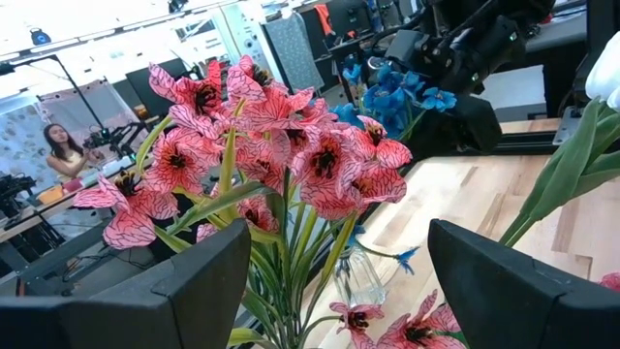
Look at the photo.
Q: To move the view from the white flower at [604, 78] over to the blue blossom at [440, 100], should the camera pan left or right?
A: left
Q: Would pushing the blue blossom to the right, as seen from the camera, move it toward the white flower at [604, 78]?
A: yes
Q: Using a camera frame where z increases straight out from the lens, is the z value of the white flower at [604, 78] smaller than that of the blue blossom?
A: yes
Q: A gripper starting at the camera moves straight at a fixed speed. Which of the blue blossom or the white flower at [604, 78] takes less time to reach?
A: the white flower
